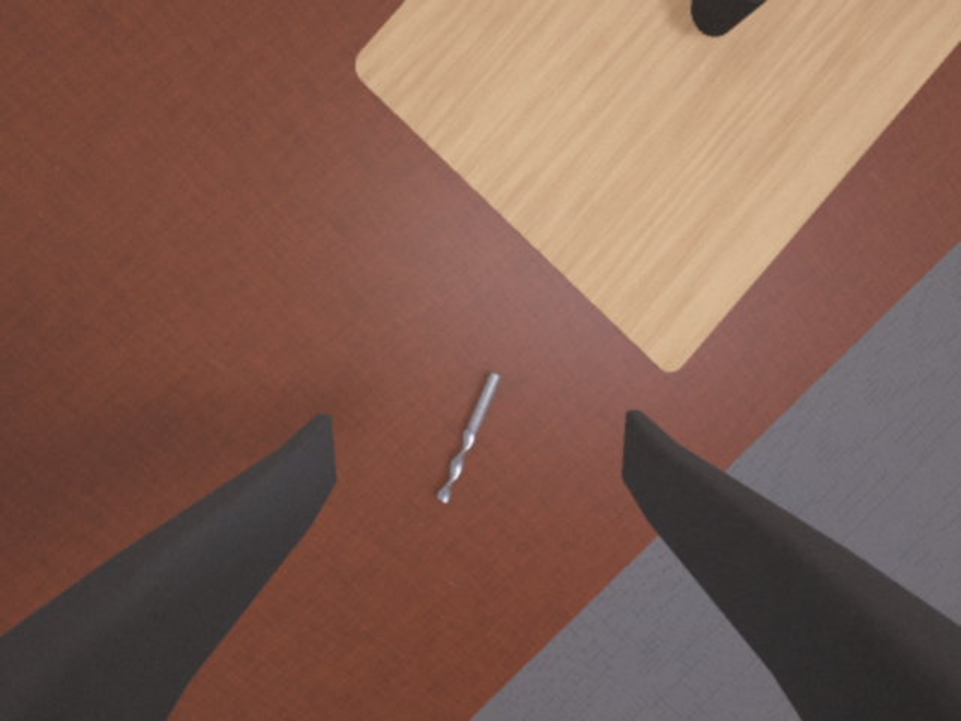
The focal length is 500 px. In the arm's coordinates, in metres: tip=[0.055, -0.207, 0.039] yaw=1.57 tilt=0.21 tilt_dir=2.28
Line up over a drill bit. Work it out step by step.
Drill bit: pixel (470, 431)
Where the gripper would land: (437, 374)
Offset right in the image ~ 0.017 m
Offset up in the image ~ -0.030 m
Image right, in the arm's axes = (cos(yaw), sin(yaw)) = (cos(1.57), sin(1.57)) = (0.001, 1.000)
Image up, in the arm's axes = (-sin(yaw), cos(yaw)) = (-1.000, 0.001)
Move = offset right * image right + offset up * image up = 0.017 * (0.001, 1.000) + (-0.030) * (-1.000, 0.001) = (0.030, 0.017) m
Target = tip + move = (0.055, -0.207) + (0.030, 0.017) = (0.085, -0.190) m
Distance to move = sqrt(0.030**2 + 0.017**2) = 0.034 m
Lined up already (within 0.02 m)? 0.034 >= 0.02, so no
